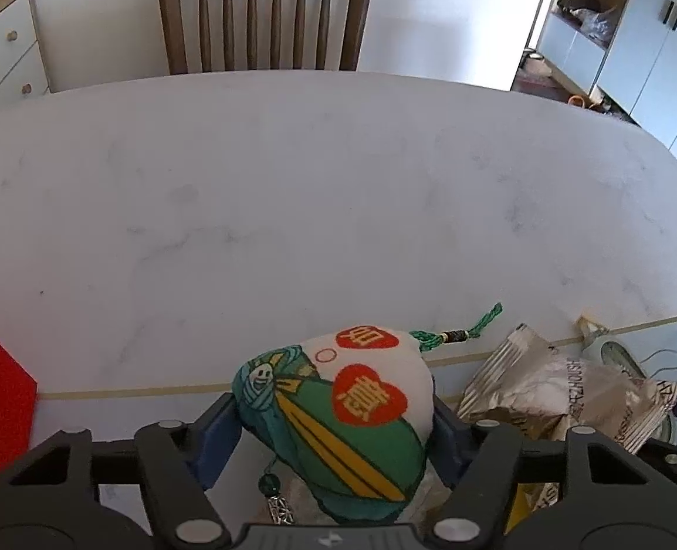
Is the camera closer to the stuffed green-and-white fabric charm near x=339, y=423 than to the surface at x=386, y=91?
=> Yes
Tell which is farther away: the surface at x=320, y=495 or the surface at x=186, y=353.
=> The surface at x=186, y=353
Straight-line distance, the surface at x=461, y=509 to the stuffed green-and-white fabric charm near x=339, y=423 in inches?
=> 2.2 in
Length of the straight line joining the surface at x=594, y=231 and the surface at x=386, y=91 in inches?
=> 8.5 in
